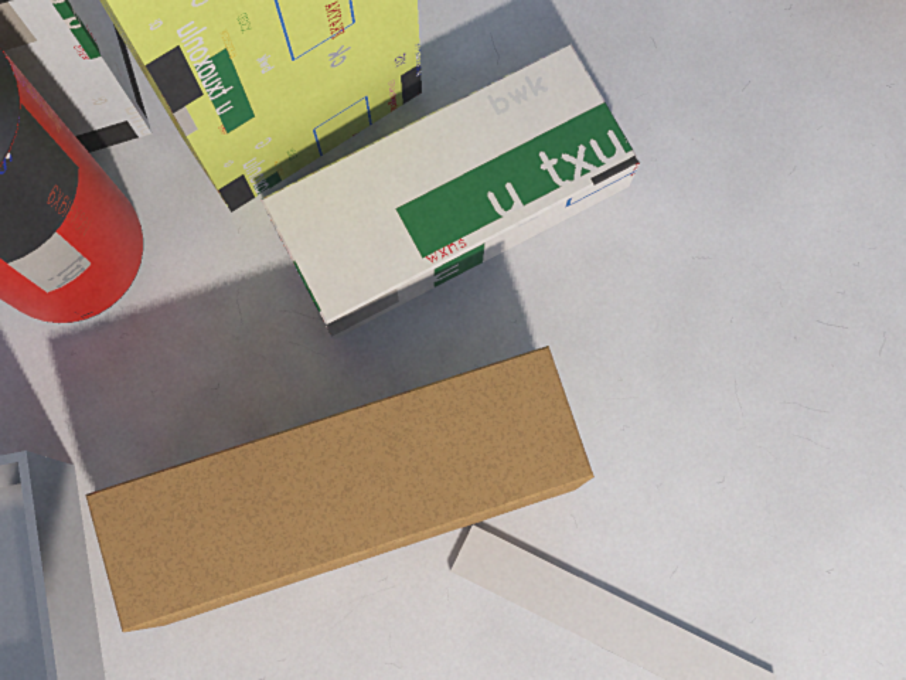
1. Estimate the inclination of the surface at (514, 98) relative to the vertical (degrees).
90°
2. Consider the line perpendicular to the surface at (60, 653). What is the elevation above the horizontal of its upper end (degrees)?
1°
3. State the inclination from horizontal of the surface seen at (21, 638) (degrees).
0°
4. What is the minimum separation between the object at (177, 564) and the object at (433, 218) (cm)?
3 cm
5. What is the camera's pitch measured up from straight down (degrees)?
11°
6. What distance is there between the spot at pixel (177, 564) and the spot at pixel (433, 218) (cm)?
14 cm
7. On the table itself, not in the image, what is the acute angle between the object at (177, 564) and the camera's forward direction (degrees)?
70°
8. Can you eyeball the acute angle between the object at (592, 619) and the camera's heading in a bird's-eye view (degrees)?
65°
